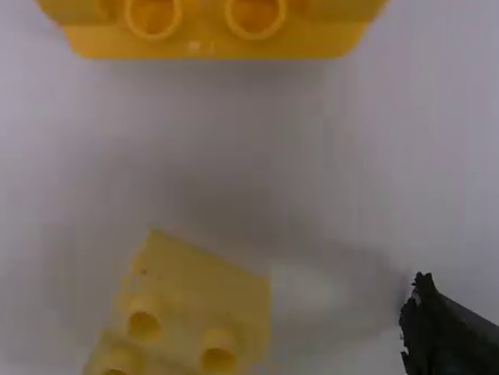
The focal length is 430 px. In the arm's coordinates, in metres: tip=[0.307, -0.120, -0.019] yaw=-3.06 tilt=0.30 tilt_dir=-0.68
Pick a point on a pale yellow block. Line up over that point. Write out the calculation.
Pale yellow block: pixel (185, 330)
Where the gripper would land: (193, 312)
Gap right in the picture ≈ 0.000 m
Gap up in the picture ≈ 0.000 m
Picture right, in the arm's axes = (cos(yaw), sin(yaw)) = (cos(-3.06), sin(-3.06)) = (-0.997, -0.082)
Picture up, in the arm's axes = (-sin(yaw), cos(yaw)) = (0.082, -0.997)
Move = gap right × picture right + gap up × picture up = 0.000 × (-0.997, -0.082) + 0.000 × (0.082, -0.997) = (0.000, 0.000) m
New position = tip + move = (0.307, -0.120) + (0.000, 0.000) = (0.307, -0.120) m
Distance to move = √(0.000² + 0.000²) = 0.000 m
Lined up before moving (within 0.02 m)? 0.000 < 0.02, so yes
